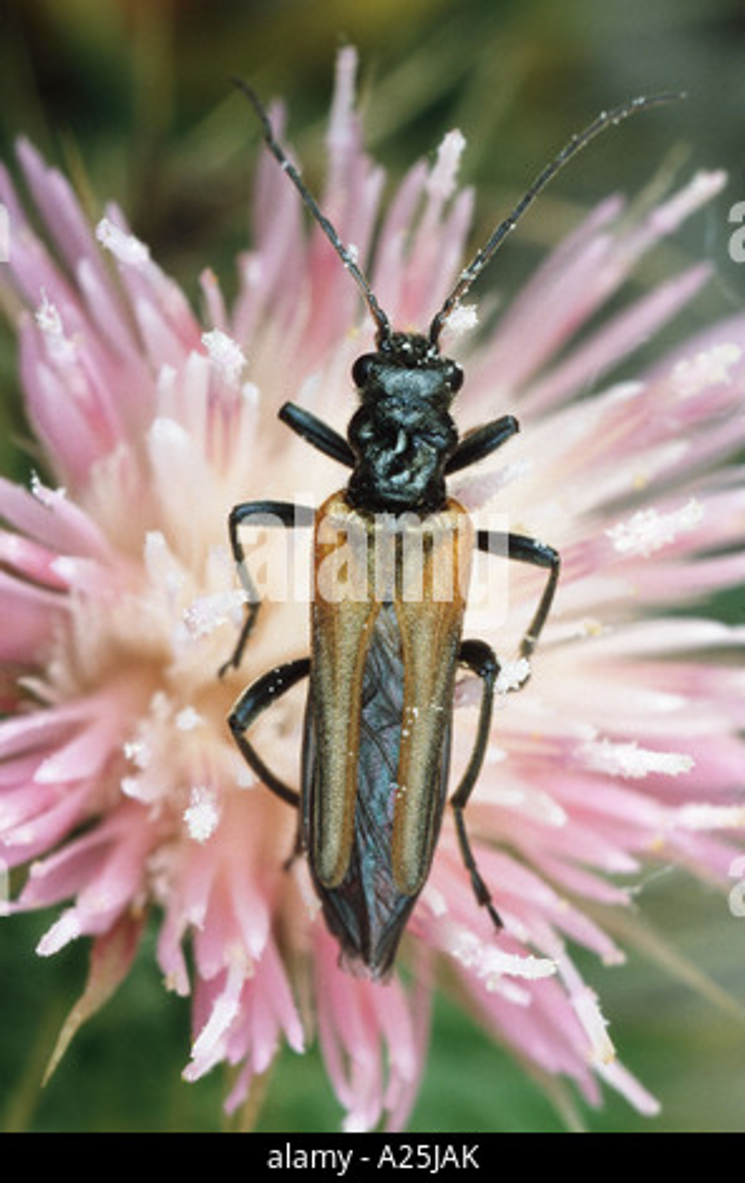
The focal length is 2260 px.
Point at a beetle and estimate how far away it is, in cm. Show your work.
Pixel: (388, 617)
Edge pixels: (358, 972), (570, 142)
Size in pixels = √((570 − 358)² + (972 − 142)²) = 857 px
Real size ≈ 1.3 cm
Distance from the camera = focal length × real size ÷ size in pixels = 2260 × 1.3 ÷ 857 = 3.4 cm
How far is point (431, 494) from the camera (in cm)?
3.7
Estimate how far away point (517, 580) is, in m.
0.038
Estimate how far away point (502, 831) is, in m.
0.037
